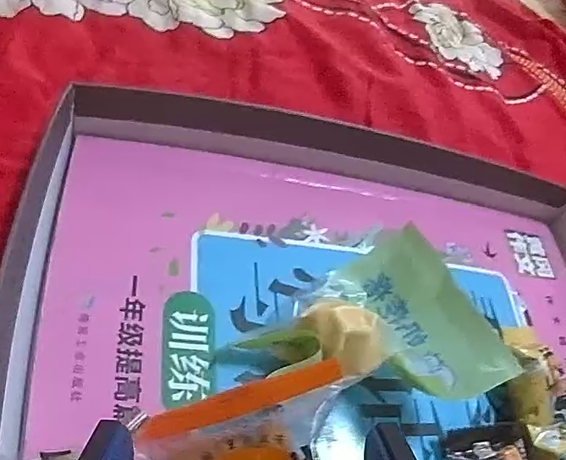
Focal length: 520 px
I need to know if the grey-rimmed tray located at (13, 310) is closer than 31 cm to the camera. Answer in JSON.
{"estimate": true}

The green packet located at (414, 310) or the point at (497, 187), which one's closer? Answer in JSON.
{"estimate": "green packet located at (414, 310)"}

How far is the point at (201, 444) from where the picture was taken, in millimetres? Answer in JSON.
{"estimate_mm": 136}

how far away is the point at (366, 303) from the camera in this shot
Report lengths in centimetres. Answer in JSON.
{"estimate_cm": 20.5}

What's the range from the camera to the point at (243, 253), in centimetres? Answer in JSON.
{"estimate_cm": 21.8}

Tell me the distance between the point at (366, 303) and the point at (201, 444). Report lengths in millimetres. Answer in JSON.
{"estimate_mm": 94}

